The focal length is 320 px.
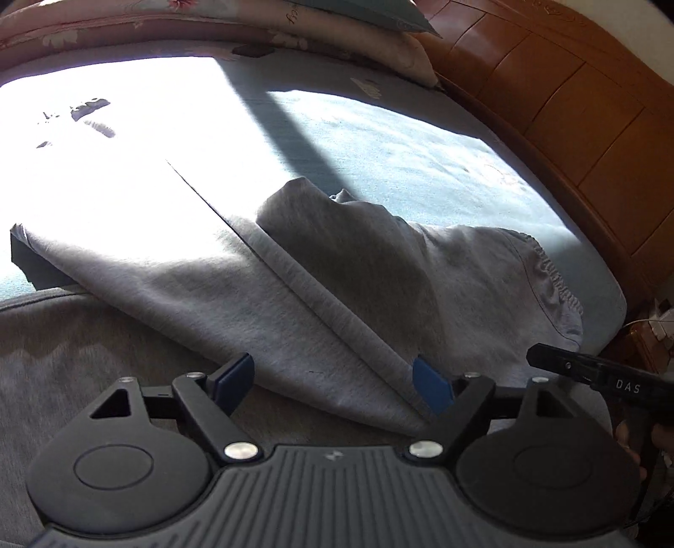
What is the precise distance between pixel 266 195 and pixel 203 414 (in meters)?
0.252

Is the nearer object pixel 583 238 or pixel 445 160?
pixel 445 160

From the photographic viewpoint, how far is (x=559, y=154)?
0.670 metres

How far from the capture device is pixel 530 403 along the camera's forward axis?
0.243 feet

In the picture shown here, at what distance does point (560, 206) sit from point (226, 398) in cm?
87.6

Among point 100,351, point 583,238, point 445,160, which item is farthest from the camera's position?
point 583,238

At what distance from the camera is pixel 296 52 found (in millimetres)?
724

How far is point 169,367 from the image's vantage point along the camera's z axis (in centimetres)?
15.8

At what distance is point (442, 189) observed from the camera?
437mm

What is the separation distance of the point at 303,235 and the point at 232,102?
0.335 meters

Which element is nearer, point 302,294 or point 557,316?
point 302,294

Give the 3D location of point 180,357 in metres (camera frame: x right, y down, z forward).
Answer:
(-0.089, 0.042, 0.164)

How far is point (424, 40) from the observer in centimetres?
102.7

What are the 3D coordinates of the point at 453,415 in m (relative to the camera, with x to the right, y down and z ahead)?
(0.032, 0.034, 0.073)

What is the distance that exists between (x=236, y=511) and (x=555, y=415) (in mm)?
91

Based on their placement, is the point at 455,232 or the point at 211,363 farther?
the point at 455,232

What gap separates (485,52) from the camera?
811mm

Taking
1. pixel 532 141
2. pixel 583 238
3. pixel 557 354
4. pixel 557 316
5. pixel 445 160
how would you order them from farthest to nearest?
pixel 532 141 → pixel 583 238 → pixel 445 160 → pixel 557 316 → pixel 557 354

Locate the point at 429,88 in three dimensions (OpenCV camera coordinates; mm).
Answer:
(338, -691, 918)

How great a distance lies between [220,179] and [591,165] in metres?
0.894

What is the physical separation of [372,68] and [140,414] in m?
1.063

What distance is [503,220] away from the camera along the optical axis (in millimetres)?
453

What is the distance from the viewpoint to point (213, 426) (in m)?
0.070
